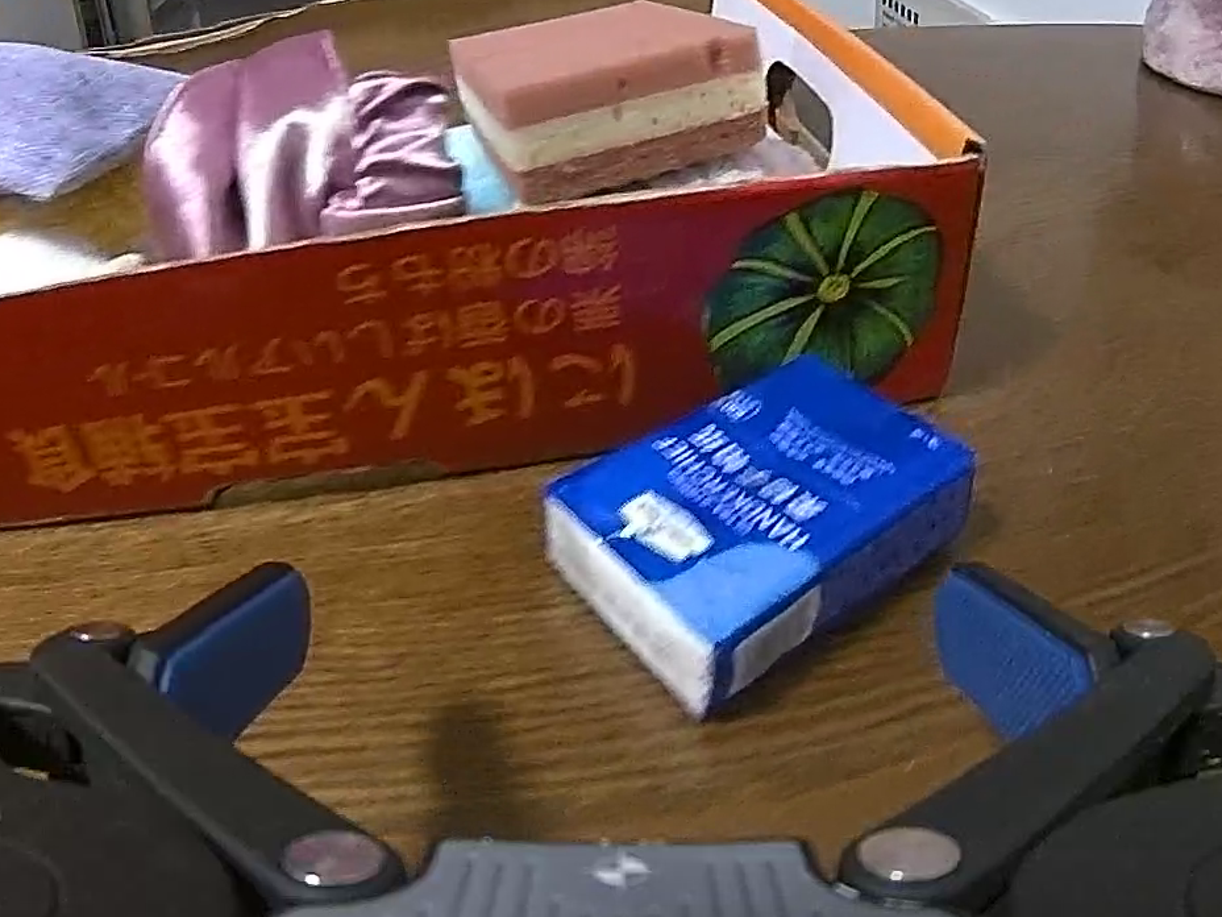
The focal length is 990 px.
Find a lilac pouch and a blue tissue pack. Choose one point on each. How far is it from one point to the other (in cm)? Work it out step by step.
Lilac pouch: at (11, 121), depth ≈ 23.9 cm
Blue tissue pack: at (764, 517), depth ≈ 18.3 cm
Gap in the image plane ≈ 22.4 cm
Depth gap = 23.9 - 18.3 = 5.6 cm
Distance = √(gap in the image plane² + depth gap²) = √(22.4² + 5.6²) = 23.1 cm
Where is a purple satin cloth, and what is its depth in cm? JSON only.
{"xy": [261, 161], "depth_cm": 20.7}
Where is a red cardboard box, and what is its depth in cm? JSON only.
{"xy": [366, 372], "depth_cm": 21.3}
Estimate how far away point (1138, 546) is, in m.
0.203
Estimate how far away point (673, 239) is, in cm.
20.8
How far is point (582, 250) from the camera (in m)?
0.205
